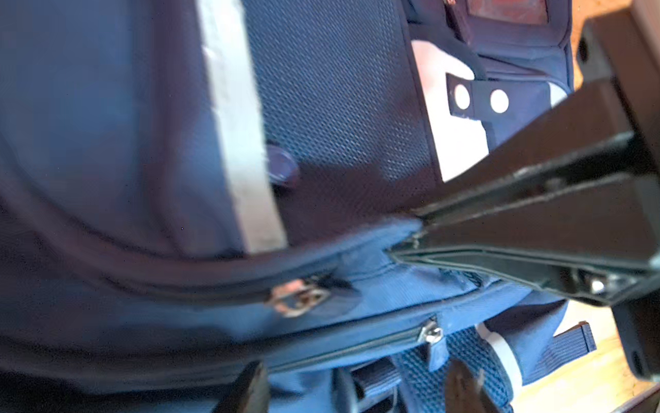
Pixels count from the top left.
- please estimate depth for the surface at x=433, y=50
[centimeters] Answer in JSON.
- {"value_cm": 18.1}
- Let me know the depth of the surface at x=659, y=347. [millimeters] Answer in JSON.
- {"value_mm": 97}
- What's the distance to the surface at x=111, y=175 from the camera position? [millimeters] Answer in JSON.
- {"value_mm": 88}
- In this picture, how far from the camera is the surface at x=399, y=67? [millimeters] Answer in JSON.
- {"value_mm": 150}
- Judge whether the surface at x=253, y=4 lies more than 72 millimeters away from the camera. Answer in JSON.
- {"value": true}
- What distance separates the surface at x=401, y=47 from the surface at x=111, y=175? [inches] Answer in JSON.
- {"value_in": 4.9}
